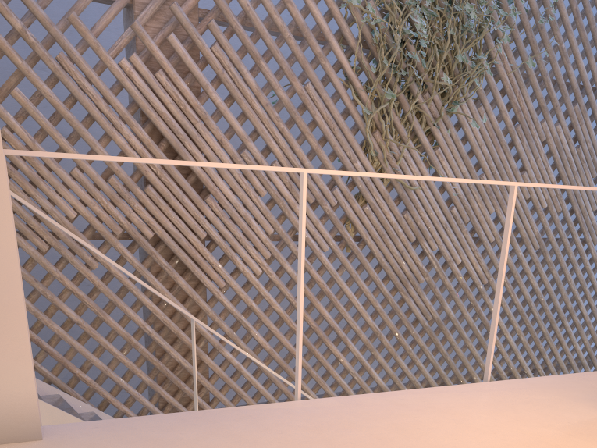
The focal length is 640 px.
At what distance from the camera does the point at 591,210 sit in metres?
4.07

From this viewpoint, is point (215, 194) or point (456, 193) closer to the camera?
point (215, 194)

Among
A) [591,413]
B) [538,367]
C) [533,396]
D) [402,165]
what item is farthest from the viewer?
[538,367]

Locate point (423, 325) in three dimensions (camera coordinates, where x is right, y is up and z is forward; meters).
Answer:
(0.66, -0.50, 3.46)

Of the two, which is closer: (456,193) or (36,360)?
(36,360)

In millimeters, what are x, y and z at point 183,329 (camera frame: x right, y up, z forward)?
(-502, -432, 2844)

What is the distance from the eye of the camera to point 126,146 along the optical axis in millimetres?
2639

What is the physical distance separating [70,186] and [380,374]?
310 cm

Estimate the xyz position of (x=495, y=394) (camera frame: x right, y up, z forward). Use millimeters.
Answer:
(492, -396, 1562)

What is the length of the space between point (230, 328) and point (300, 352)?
1.52m

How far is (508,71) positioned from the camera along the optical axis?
143 inches

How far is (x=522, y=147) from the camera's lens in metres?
3.73

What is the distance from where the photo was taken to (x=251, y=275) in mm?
2915

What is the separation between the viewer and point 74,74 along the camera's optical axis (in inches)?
101

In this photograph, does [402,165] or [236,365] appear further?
[402,165]

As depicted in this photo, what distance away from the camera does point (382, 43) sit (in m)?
3.17

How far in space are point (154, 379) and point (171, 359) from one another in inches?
4.7

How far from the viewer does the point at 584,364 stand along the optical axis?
4214mm

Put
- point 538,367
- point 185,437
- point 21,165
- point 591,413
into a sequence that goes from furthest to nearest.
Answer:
point 538,367 > point 21,165 > point 591,413 > point 185,437

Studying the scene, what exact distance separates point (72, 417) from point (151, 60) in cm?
140

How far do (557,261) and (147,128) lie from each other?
2549 mm

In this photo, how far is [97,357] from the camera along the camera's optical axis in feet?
8.60

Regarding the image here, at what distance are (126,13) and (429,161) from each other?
1.49 meters
